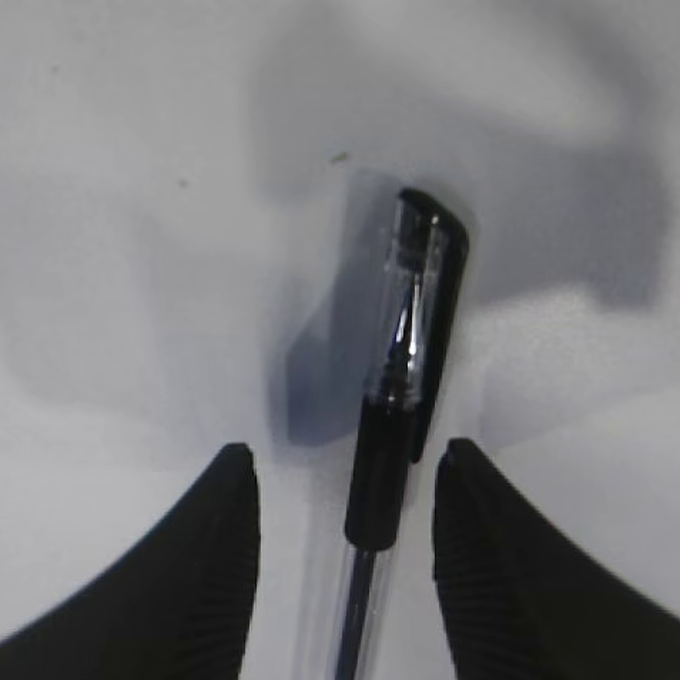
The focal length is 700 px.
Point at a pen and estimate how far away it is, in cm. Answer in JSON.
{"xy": [426, 250], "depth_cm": 11.2}
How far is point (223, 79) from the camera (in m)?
0.110
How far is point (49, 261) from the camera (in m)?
0.123
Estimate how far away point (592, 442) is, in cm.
13.3
